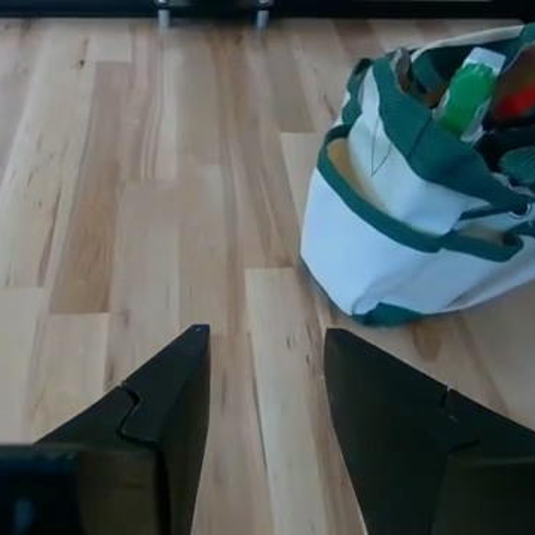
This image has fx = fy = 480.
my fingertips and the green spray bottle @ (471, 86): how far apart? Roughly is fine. Around 6in, I'd say.
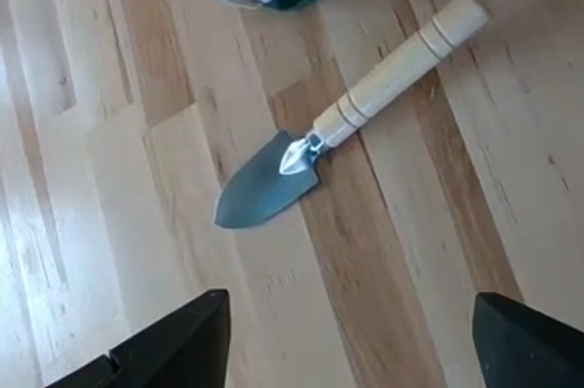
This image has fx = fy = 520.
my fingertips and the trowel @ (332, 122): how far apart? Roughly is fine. Around 6in, I'd say.
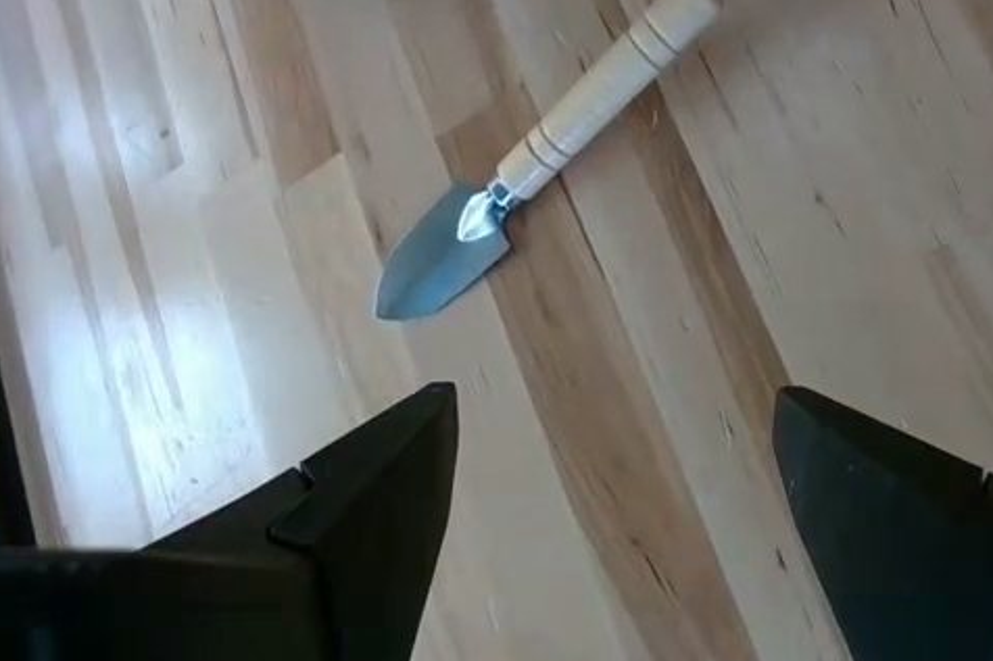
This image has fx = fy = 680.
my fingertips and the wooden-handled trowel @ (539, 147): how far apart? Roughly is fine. Around 6in, I'd say.
